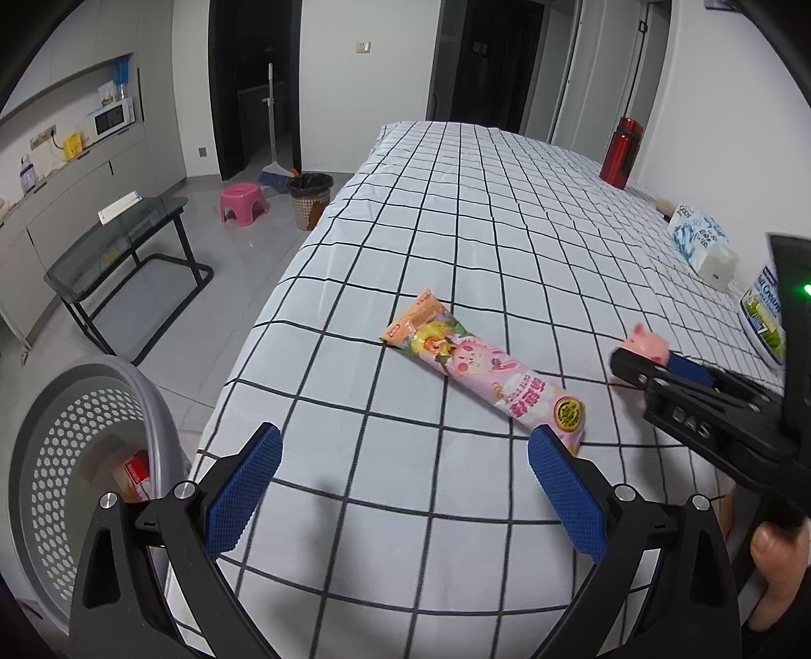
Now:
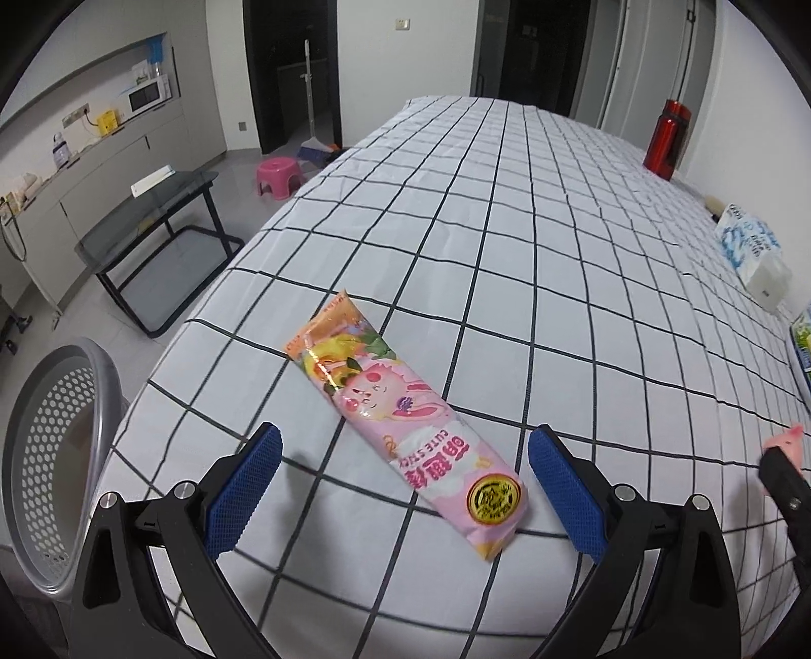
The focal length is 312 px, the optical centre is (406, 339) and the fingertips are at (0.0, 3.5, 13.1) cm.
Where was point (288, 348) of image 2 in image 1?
[390, 335]
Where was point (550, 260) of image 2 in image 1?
[548, 265]
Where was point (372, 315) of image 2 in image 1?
[446, 307]
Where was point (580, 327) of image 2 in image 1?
[579, 311]
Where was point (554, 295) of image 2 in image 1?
[557, 290]
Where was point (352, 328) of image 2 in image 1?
[440, 316]
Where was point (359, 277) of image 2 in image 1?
[417, 282]
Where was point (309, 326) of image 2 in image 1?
[408, 316]
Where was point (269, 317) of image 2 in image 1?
[353, 315]
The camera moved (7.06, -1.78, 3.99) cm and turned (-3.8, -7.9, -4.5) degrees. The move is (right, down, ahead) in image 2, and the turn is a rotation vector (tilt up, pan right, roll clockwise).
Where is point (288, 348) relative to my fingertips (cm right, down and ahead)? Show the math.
In image 1: (390, 335)
Lens distortion: small
Without the rotation = (390, 335) rotated by (3.8, 7.9, 4.5) degrees = (434, 315)
Disparity in x = 434 − 288 = 146 px
Pixels from centre = 434 − 406 = 28 px
Depth = (focal length × move right − pixels from centre × move ahead) / disparity = (312 × 7.06 − 28 × 3.99) / 146 = (2202.72 − 111.72) / 146 = 2091 / 146 = 14.3 cm
Right of the camera ≈ -5.7 cm
Down from the camera ≈ 0.5 cm
From the fingertips = (right, down, depth) − fingertips = (-5.7, 0.5, 14.3) − (0.0, 3.5, 13.1) = (-5.7, -3.0, 1.2) cm
Between the fingers? no
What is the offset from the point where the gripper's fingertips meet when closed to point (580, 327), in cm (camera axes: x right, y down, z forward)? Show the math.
In image 1: (579, 311)
Lens distortion: too large to triangulate
Estimated depth ≈ 16.3 cm
Right of the camera ≈ 10.2 cm
Down from the camera ≈ -0.7 cm
From the fingertips = (right, down, depth) − fingertips = (10.2, -0.7, 16.3) − (0.0, 3.5, 13.1) = (10.2, -4.2, 3.2) cm
Between the fingers? no
